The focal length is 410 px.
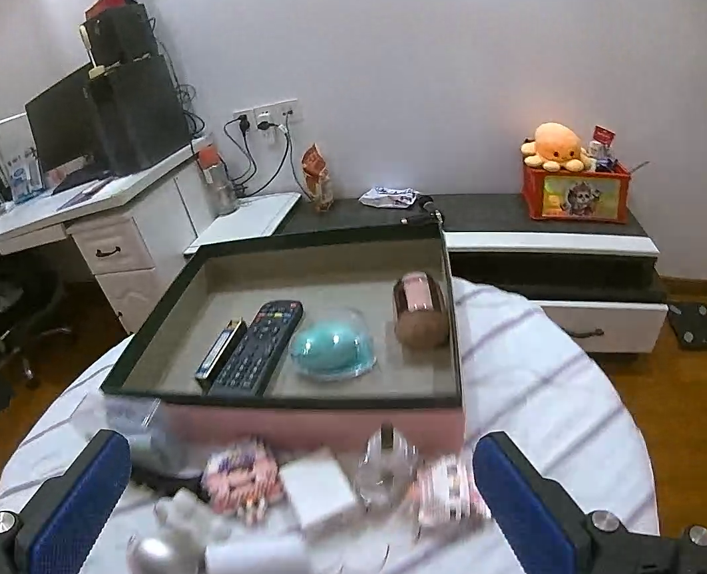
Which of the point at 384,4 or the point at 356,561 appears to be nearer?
the point at 356,561

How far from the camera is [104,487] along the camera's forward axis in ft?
0.26

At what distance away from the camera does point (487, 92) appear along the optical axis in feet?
3.79

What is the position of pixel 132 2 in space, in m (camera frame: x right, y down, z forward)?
(-0.700, -1.005, 1.002)

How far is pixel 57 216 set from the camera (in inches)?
42.13

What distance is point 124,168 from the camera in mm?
1159

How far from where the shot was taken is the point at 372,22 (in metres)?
1.09

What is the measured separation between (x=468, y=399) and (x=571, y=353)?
105 millimetres

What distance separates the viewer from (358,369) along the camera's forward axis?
1.086 feet

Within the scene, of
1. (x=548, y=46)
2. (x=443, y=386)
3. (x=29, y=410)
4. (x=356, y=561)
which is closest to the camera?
(x=356, y=561)

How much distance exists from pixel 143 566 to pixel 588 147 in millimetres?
1490

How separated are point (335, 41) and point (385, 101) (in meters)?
0.26

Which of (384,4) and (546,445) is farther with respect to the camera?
(384,4)

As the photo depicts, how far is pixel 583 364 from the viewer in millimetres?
298

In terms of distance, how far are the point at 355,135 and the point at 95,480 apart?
137.4cm

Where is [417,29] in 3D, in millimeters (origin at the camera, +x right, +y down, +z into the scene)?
(221, -796, 1083)

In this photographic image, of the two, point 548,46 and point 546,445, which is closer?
point 546,445

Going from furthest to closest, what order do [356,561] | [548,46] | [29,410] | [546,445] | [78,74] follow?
1. [29,410]
2. [78,74]
3. [548,46]
4. [546,445]
5. [356,561]

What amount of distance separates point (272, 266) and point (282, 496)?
27.8 cm

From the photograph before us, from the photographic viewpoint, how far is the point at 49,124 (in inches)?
50.58

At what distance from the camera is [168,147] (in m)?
1.25

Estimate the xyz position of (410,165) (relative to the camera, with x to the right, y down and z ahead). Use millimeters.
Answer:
(200, -413, 1355)

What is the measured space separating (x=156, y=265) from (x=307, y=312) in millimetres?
921
